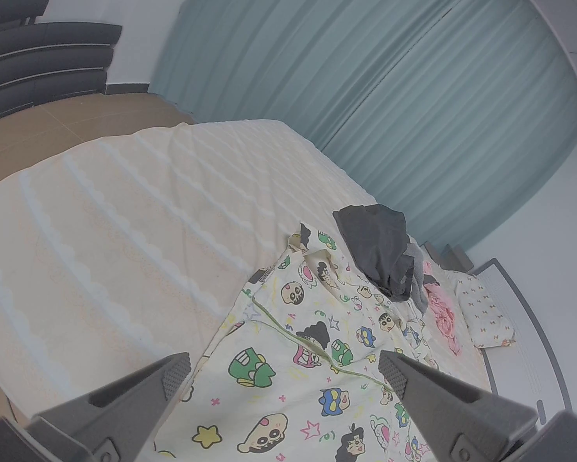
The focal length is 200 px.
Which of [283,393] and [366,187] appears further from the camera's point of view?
[366,187]

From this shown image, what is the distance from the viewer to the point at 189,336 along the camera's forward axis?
0.551 ft

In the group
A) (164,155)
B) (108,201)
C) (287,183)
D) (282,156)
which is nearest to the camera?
(108,201)

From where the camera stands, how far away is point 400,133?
1.32 metres

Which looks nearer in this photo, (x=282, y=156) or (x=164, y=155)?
(x=164, y=155)

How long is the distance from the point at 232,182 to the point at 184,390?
1.212 ft

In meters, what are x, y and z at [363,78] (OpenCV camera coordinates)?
(0.517, -1.063, 1.194)

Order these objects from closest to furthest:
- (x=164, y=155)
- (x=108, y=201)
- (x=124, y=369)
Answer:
(x=124, y=369), (x=108, y=201), (x=164, y=155)

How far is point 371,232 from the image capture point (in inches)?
20.54

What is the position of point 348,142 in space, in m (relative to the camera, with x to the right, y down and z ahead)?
(0.442, -0.667, 1.439)

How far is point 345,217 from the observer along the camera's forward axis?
0.58 metres

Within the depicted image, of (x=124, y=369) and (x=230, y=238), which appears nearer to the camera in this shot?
(x=124, y=369)

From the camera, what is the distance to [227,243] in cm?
28.8

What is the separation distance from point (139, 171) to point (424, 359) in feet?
2.26

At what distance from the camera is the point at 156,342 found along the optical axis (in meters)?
0.15

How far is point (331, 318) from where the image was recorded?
0.30 metres

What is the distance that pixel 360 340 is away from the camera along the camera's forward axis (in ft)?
0.99

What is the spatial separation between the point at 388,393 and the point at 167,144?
0.61m

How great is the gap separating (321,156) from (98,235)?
3.888ft

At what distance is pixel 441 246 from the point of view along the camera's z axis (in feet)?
5.67

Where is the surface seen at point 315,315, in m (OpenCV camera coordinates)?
(0.040, 0.125, 0.282)

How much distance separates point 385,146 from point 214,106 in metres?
1.38

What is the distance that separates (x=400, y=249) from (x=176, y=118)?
180.9 centimetres
